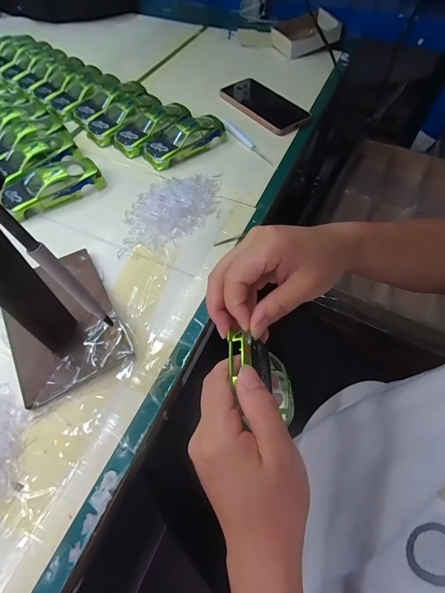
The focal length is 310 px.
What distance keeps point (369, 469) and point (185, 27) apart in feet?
3.02

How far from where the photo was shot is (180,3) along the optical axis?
76.3 cm

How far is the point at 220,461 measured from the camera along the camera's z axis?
16.2 cm

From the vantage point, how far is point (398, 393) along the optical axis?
0.32 meters

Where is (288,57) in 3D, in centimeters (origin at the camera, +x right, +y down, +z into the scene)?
(13.6, -49.6, 64.6)

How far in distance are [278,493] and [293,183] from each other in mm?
1083

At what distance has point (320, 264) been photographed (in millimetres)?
213

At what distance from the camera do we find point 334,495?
315 millimetres

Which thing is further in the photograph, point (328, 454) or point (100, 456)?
point (328, 454)

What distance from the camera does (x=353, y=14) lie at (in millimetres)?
686

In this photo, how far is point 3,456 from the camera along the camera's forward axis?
0.25 metres

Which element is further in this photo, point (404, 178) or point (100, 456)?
point (404, 178)

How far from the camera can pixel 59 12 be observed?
73.4 centimetres

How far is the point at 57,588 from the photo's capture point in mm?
216

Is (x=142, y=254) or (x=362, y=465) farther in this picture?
(x=142, y=254)

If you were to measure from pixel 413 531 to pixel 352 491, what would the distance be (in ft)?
0.28

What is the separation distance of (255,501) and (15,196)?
42.6 cm

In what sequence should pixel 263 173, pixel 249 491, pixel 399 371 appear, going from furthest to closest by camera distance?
pixel 399 371 > pixel 263 173 > pixel 249 491

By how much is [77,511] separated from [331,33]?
86.9 centimetres

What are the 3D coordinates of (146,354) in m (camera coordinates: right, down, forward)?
(-0.074, 0.056, 0.304)

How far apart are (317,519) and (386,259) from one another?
0.840ft

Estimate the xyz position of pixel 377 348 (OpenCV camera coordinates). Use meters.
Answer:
(0.298, 0.099, 0.610)

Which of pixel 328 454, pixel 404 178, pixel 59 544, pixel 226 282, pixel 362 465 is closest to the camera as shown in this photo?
pixel 226 282
